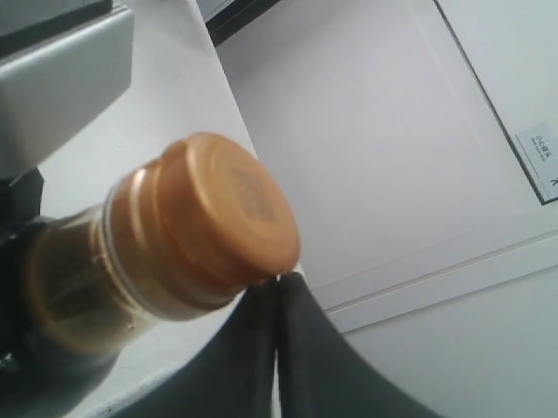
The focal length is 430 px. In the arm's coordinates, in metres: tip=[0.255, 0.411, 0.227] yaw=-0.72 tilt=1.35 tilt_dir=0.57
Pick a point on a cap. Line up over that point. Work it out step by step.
Cap: pixel (222, 213)
Going straight down, the gripper lands: below the picture
Error right in the picture ≈ -0.037 m
Error up in the picture ≈ -0.003 m
Picture right, in the arm's axes = (cos(yaw), sin(yaw)) = (cos(-0.72), sin(-0.72)) = (0.752, -0.659)
Picture up, in the arm's axes = (-sin(yaw), cos(yaw)) = (0.659, 0.752)
Move = error right × picture right + error up × picture up = -0.037 × (0.752, -0.659) + (-0.003) × (0.659, 0.752) = (-0.030, 0.022) m
Target = tip + move = (0.255, 0.411) + (-0.030, 0.022) = (0.225, 0.433) m
Distance to move = √((-0.030)² + 0.022²) = 0.037 m
Lined up to begin with (within 0.02 m)? 0.037 ≥ 0.02, so no
